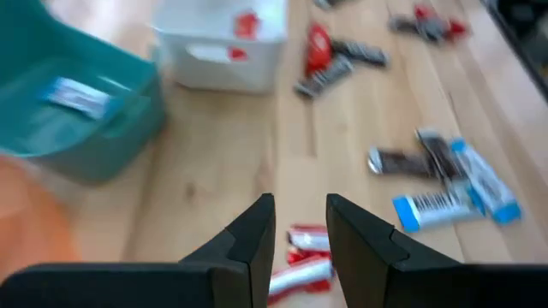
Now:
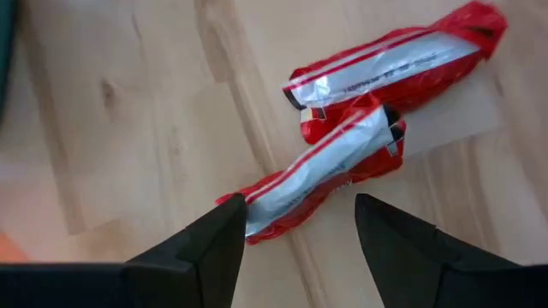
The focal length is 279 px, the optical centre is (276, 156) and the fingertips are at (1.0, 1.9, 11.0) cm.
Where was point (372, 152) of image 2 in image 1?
[321, 279]
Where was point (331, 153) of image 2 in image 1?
[303, 272]
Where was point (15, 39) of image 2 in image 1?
[147, 145]
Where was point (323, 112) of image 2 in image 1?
[302, 252]
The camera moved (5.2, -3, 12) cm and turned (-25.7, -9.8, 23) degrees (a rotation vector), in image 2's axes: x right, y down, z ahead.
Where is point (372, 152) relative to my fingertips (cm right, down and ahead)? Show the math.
Match in image 1: (321, 279)
Lens distortion: small
With the camera's turn undone = (321, 279) rotated by (25.7, 9.8, -23) degrees = (386, 117)
Parallax in y = 117 − 152 = -35 px
Pixels from centre = 117 − 156 = -39 px
Depth = (focal length × move down − pixels from centre × move ahead) / parallax = (279 × (-3) − (-39) × 12) / (-35) = (-837 − (-468)) / (-35) = -369 / (-35) = 10.5 cm
Right of the camera = (x − centre x) × depth / focal length = (372 − 276) × 10.5 / 279 = 3.6 cm
Down from the camera = (y − centre y) × depth / focal length = (152 − 156) × 10.5 / 279 = -0.2 cm
From the fingertips = (right, down, depth) − fingertips = (3.6, -0.2, 10.5) − (1.0, 1.9, 11.0) = (2.6, -2.1, -0.5) cm
Between the fingers? no
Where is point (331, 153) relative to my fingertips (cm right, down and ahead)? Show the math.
Match in image 1: (303, 272)
Lens distortion: small
With the camera's turn undone = (303, 272) rotated by (25.7, 9.8, -23) degrees = (366, 117)
Parallax in y = 117 − 153 = -36 px
Pixels from centre = 117 − 156 = -39 px
Depth = (focal length × move down − pixels from centre × move ahead) / parallax = (279 × (-3) − (-39) × 12) / (-36) = (-837 − (-468)) / (-36) = -369 / (-36) = 10.2 cm
Right of the camera = (x − centre x) × depth / focal length = (331 − 276) × 10.2 / 279 = 2.0 cm
Down from the camera = (y − centre y) × depth / focal length = (153 − 156) × 10.2 / 279 = -0.1 cm
From the fingertips = (right, down, depth) − fingertips = (2.0, -0.1, 10.2) − (1.0, 1.9, 11.0) = (1.0, -2.0, -0.8) cm
Between the fingers? no
